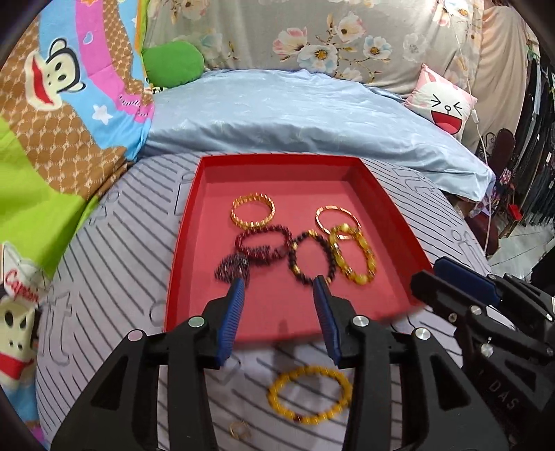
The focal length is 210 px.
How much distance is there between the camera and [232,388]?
13.5cm

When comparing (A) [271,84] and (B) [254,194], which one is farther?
(A) [271,84]

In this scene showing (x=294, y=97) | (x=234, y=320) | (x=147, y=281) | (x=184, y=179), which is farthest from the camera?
(x=294, y=97)

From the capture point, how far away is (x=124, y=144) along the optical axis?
12.95 inches

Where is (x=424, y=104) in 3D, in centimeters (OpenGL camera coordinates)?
(75.6, 62.7, -77.5)

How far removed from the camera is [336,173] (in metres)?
0.323

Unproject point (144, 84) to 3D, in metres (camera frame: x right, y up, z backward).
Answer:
(-0.473, 0.500, -0.523)

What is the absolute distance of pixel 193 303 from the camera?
0.598ft

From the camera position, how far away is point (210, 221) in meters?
0.257

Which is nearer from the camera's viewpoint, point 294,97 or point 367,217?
point 367,217

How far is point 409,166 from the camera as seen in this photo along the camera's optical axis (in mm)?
473

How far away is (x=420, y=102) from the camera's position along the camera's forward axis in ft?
2.582

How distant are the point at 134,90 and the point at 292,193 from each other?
60.0 centimetres

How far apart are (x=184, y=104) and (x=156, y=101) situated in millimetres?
181

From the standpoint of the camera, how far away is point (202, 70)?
32.69 inches

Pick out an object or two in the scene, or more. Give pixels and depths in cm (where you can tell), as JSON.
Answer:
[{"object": "yellow bead bracelet", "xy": [354, 257]}, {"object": "thin gold ring bangle", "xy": [335, 219]}, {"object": "small gold ring", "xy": [239, 430]}, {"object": "dark red bead bracelet", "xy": [264, 243]}, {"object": "cartoon pillow", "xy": [444, 101]}, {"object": "red tray", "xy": [389, 222], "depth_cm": 24.0}]

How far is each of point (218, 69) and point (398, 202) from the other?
111.3 centimetres

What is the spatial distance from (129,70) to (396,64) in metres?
1.271
